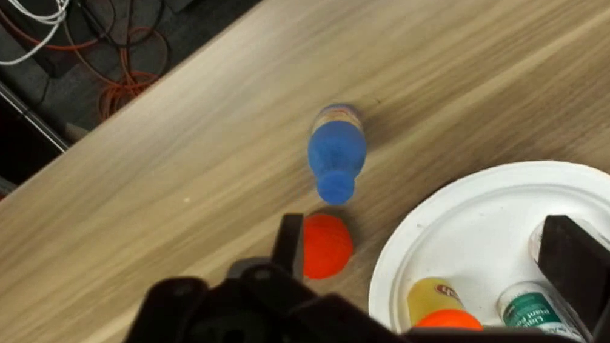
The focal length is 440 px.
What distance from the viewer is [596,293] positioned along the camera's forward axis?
12.1cm

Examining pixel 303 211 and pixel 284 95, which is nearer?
pixel 284 95

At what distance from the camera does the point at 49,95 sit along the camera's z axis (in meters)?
1.443

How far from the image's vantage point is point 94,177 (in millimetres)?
328

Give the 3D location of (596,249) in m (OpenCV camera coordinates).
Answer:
(0.085, 0.023, 0.124)

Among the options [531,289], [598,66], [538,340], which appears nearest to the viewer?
[538,340]

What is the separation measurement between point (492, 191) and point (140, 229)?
0.825 feet

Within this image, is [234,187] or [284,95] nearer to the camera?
[284,95]

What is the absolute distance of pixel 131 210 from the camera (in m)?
0.333

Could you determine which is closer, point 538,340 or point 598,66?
point 538,340

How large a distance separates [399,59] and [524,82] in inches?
3.30

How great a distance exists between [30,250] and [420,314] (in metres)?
0.289

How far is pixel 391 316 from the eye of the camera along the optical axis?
32.8 centimetres

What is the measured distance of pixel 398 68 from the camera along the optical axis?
284 millimetres

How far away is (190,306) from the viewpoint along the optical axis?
4.08 inches

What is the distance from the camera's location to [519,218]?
307 mm

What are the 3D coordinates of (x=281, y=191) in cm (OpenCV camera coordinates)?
(-1.6, 1.4, 31.9)

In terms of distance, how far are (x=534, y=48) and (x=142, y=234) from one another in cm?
30.0

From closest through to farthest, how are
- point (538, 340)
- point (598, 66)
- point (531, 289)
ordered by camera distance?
point (538, 340)
point (598, 66)
point (531, 289)

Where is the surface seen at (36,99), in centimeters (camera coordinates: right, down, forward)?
(-83.0, -22.3, 145.2)

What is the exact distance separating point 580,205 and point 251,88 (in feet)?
0.791

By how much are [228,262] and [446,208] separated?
0.165 meters

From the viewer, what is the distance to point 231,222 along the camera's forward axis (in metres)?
0.330
